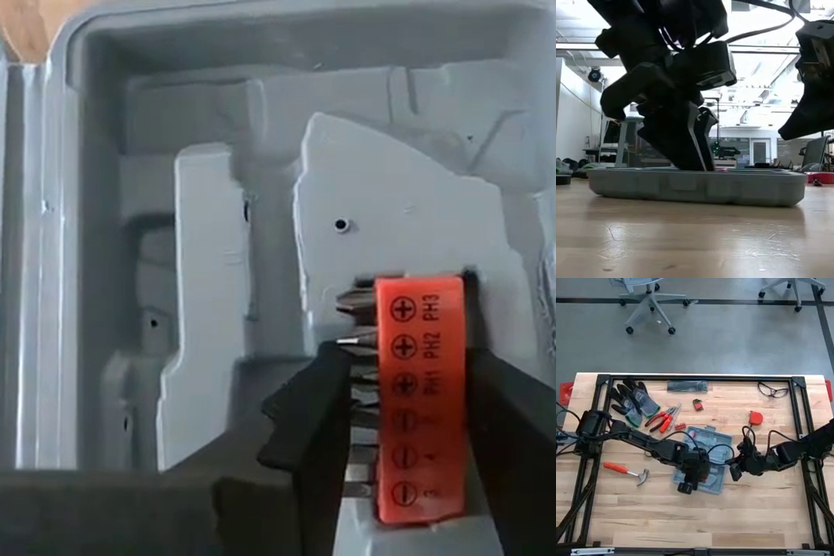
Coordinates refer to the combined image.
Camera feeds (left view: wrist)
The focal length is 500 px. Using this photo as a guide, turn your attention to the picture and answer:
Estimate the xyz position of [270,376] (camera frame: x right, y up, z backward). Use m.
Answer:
(-0.001, -0.021, -0.109)

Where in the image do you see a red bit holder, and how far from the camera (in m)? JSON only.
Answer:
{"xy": [418, 388], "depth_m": 0.088}

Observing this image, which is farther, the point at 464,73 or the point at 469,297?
the point at 464,73

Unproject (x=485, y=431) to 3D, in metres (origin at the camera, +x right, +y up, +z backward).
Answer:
(0.038, -0.028, -0.086)

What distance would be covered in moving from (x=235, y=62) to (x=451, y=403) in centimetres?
9.5

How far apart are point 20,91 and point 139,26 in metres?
0.030

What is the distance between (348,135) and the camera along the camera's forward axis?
111 mm

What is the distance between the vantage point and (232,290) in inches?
4.26

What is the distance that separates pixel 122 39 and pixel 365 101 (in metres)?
0.058

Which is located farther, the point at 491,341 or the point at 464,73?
the point at 464,73

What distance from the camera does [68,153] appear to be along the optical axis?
117 mm

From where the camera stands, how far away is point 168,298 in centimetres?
12.1

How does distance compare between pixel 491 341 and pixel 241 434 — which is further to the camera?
pixel 491 341

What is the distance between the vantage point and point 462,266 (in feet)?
0.330

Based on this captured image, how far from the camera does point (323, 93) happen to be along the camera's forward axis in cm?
12.4

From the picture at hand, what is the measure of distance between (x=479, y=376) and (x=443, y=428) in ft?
0.039

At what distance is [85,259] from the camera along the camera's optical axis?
0.114 m

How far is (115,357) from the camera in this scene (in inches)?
4.56
